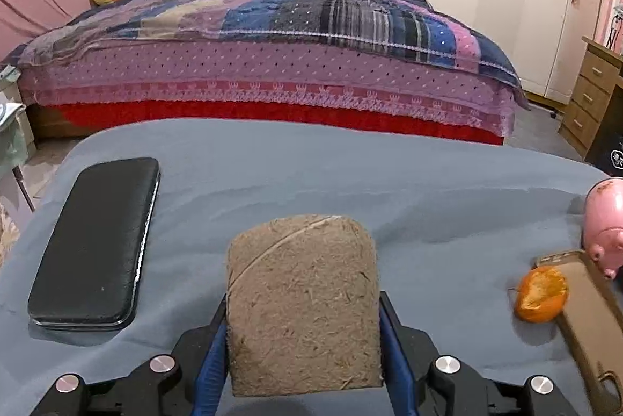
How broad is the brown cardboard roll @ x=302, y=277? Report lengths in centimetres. 4.7 centimetres
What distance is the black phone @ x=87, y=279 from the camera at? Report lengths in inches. 6.7 inches
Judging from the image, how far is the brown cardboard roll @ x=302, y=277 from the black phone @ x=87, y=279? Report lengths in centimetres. 15.1 centimetres
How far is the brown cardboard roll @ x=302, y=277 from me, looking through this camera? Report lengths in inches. 3.9 inches
